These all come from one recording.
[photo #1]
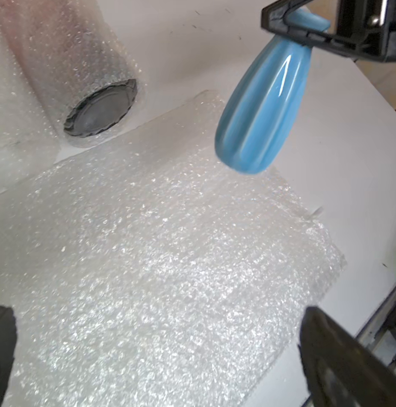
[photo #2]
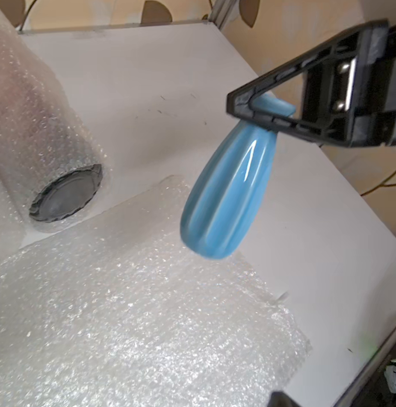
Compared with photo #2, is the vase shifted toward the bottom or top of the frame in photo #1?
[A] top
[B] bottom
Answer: A
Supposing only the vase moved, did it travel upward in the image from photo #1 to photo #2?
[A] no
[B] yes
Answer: A
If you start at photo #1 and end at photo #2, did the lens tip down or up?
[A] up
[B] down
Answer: A
